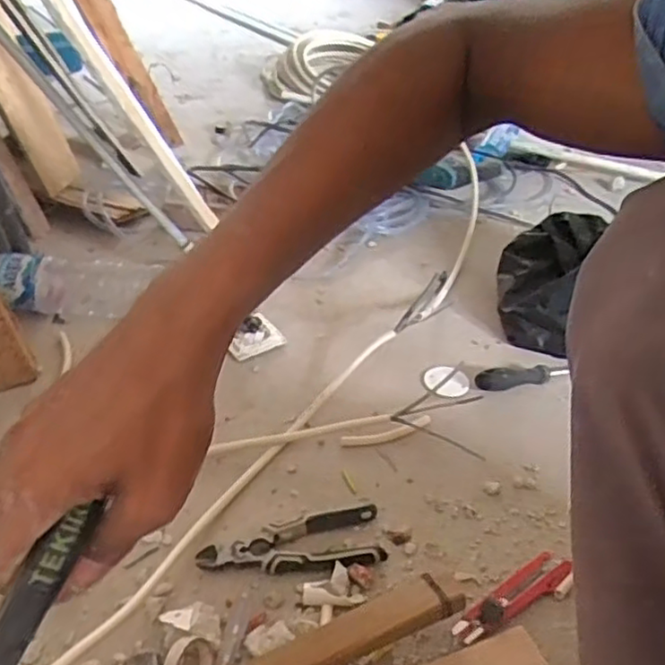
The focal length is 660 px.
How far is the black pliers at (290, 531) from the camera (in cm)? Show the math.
Edges: (197, 553), (368, 523)
Physical size across the line of sight ≈ 17.9 cm
Size in pixels = √((368 − 197)² + (553 − 523)²) = 174 px
Depth = focal length × physical size / size in pixels = 660 × 17.9 / 174 = 67.9 cm
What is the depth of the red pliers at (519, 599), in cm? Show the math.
Edges: (458, 641), (571, 562)
Physical size across the line of sight ≈ 13.4 cm
Size in pixels = √((571 − 458)² + (641 − 562)²) = 138 px
Depth = focal length × physical size / size in pixels = 660 × 13.4 / 138 = 64.1 cm
